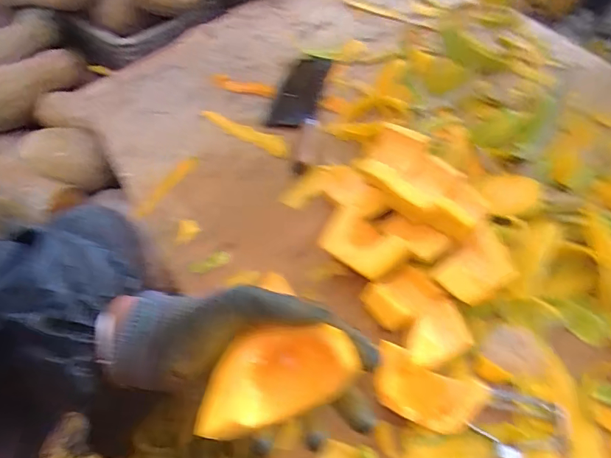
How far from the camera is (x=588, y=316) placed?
465mm

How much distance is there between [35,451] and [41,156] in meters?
0.568

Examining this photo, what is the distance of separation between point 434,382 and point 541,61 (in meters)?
0.590

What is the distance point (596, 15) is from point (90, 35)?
1.227m

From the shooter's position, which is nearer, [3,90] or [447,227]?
[447,227]

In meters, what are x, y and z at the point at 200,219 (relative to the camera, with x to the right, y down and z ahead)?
(-0.138, -0.012, 0.576)

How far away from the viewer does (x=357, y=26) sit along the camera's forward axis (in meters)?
0.757

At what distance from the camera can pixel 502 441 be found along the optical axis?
398 mm

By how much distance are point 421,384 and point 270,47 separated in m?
0.576

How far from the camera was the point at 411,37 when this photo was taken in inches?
29.56

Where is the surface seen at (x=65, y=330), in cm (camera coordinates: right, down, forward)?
(-16.2, 6.9, 29.5)

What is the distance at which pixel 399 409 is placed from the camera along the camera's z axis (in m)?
0.400

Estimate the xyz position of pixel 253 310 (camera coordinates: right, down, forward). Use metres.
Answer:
(-0.035, 0.056, 0.299)

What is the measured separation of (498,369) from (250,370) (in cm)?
27.7

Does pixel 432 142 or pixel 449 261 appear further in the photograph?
pixel 432 142

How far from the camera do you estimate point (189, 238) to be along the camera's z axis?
1.811 ft

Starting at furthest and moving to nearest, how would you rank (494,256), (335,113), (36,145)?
(36,145)
(335,113)
(494,256)

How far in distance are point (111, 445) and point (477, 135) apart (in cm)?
68.9

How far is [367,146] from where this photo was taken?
623 millimetres

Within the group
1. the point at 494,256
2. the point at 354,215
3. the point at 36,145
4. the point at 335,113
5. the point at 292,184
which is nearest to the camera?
the point at 494,256

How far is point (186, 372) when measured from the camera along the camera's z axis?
29.4 centimetres

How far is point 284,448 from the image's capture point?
0.415m

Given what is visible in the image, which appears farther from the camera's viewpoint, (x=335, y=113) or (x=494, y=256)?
(x=335, y=113)
